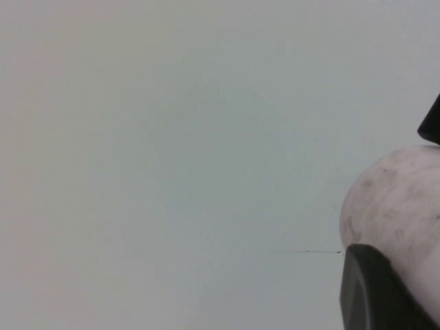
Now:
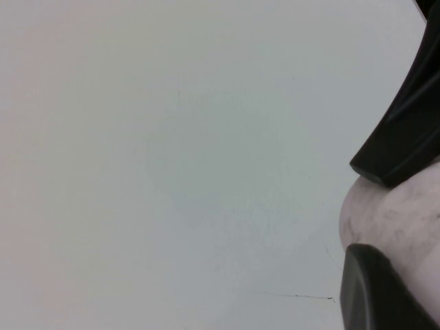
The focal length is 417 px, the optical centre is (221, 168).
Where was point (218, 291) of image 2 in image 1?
[236, 253]
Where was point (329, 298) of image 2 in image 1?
[338, 252]
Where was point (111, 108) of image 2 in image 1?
[119, 81]
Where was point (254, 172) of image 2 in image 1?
[264, 138]
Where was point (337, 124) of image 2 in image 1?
[345, 85]
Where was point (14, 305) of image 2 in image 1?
[44, 277]
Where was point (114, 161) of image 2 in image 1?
[127, 135]
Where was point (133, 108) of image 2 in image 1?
[141, 81]
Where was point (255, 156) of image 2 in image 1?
[264, 122]
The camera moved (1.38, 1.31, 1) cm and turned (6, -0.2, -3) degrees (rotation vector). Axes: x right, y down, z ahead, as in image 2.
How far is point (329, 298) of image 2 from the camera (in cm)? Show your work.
Same point in image 1: (338, 252)
Lens distortion: small
Corrected for the turn = (338, 252) rotated by (-6, 0.2, 3) degrees = (337, 305)
Shift in x = 337 - 329 = 8 px, too small to triangulate
Depth by eye: about 42.4 cm
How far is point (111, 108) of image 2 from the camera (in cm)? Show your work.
Same point in image 1: (119, 81)
Lens distortion: small
Corrected for the turn = (119, 81) rotated by (-6, 0.2, 3) degrees = (126, 121)
Shift in x = 126 - 111 = 15 px
Pixels from centre = 126 - 221 = -95 px
Depth = (focal length * move right - pixels from centre * move ahead) / shift = (417 * 1.38 - (-95) * 1) / 15 = (575.46 - (-95)) / 15 = 670.46 / 15 = 44.7 cm
